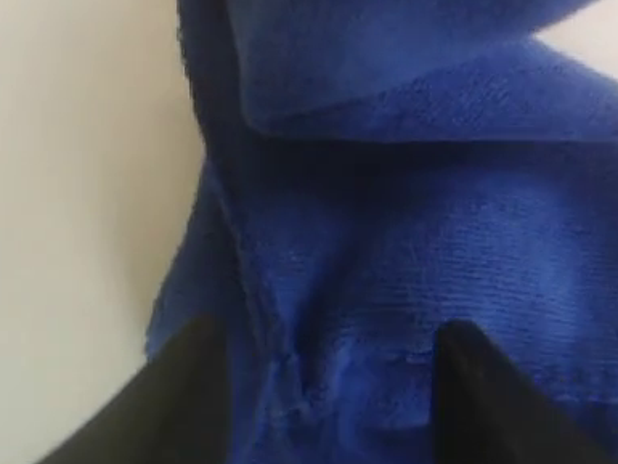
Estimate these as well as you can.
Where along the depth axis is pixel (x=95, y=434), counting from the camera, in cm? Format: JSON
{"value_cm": 8.5}

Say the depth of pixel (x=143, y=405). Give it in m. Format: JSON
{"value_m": 0.091}

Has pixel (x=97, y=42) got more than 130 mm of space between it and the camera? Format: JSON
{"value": true}

